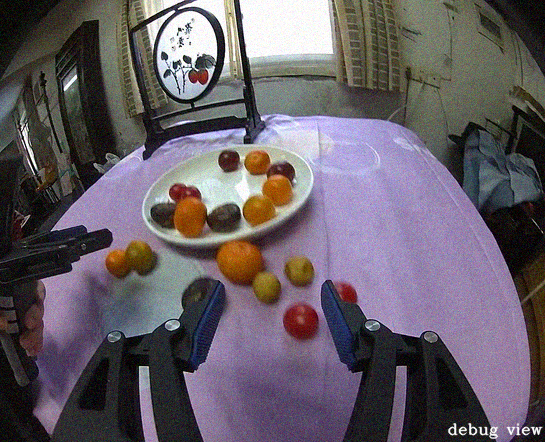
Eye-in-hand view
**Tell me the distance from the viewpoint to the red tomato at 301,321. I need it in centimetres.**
14.7 cm

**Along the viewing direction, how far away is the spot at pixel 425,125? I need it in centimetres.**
82.2 cm

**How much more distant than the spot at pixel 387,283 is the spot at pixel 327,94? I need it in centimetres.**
71.5 cm

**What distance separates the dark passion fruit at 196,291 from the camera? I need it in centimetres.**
17.9 cm

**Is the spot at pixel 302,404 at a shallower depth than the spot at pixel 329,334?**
Yep

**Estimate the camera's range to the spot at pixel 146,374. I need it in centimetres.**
13.1 cm

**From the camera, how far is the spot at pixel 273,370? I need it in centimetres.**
13.8 cm

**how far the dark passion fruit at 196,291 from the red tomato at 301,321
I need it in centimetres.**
9.8 cm

